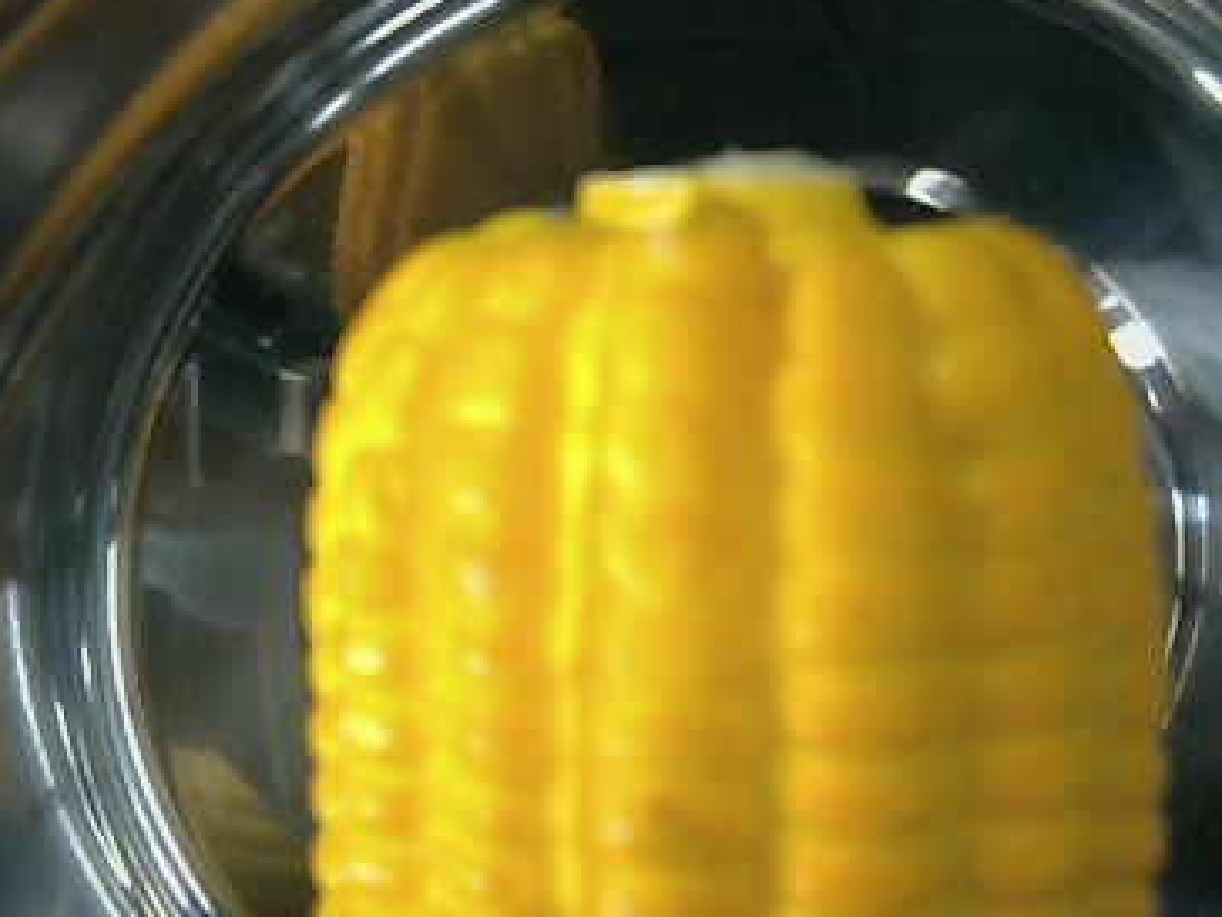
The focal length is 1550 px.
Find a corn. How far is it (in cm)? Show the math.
Position in the image: (733, 589)
Edge pixels: (310, 670), (1159, 670)
Size in pixels = 1159 − 310 = 849 px
Actual size ≈ 5.8 cm
Distance = focal length × actual size / size in pixels = 1550 × 5.8 / 849 = 10.6 cm
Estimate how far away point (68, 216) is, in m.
0.14
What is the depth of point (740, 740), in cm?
9.8
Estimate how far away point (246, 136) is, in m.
0.17
